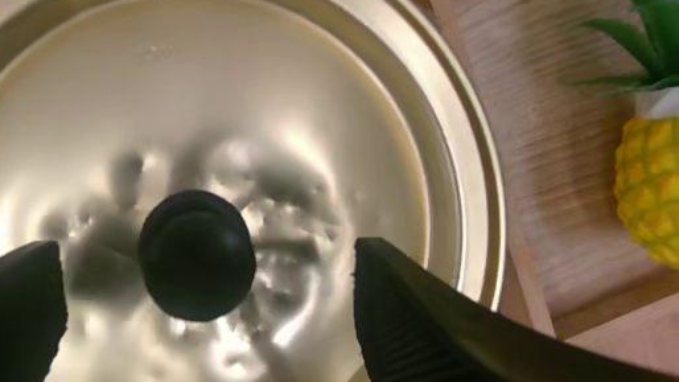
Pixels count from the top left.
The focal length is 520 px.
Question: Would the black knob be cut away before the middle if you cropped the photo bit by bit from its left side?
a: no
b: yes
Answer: b: yes

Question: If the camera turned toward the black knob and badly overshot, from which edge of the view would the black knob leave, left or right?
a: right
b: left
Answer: a: right

